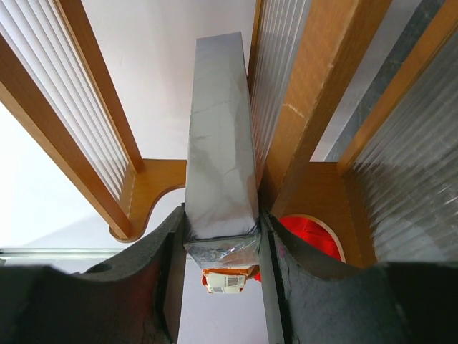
Along the gripper's forward direction, how far do the fingertips have left to the plain silver-grey box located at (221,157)? (in cm) Answer in a sentence.
That'd be 2.1 centimetres.

aligned with the plain silver-grey box within 0.86 centimetres? True or false?
false

